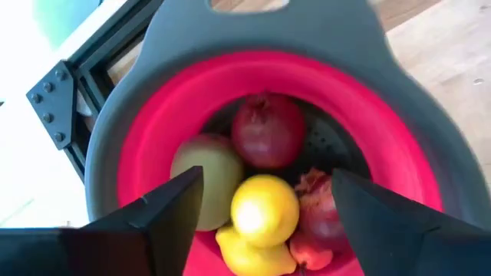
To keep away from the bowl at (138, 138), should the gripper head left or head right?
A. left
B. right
B
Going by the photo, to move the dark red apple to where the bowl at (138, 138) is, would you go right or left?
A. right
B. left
B
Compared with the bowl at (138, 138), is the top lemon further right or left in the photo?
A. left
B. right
B
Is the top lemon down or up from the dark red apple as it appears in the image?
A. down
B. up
A
